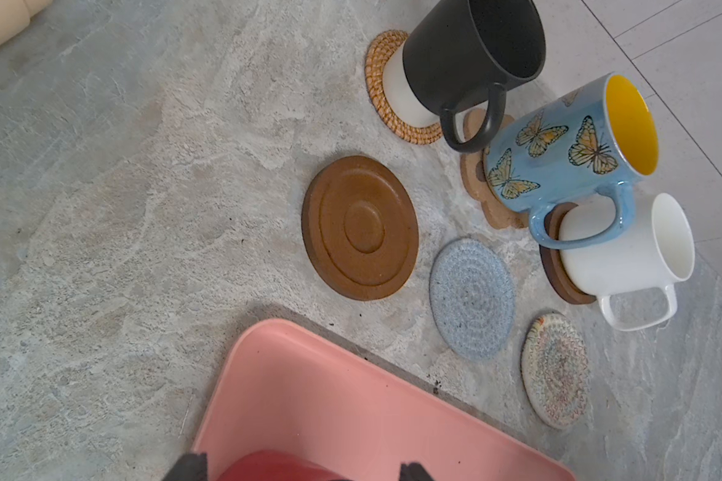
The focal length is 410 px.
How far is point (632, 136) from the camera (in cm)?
36.7
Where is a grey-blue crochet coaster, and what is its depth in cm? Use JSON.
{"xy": [471, 286], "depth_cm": 38.5}
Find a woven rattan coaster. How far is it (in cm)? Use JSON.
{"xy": [389, 40], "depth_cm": 39.3}
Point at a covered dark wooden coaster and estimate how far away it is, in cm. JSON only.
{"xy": [361, 233], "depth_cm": 33.4}
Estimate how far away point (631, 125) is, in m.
0.367
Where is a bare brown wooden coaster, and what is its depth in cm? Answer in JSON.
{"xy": [565, 289], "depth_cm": 44.8}
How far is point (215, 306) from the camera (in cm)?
27.3
